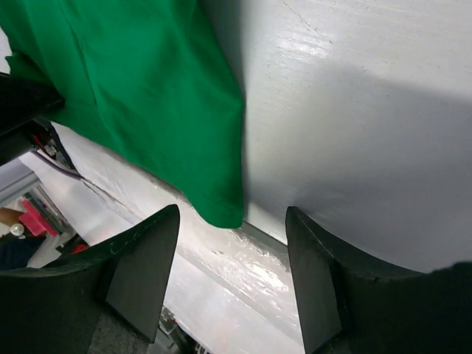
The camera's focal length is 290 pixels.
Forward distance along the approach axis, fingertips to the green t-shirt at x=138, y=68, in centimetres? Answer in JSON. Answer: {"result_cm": 4.2}
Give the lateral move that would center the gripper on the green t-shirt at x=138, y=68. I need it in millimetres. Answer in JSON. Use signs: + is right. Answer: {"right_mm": -43}
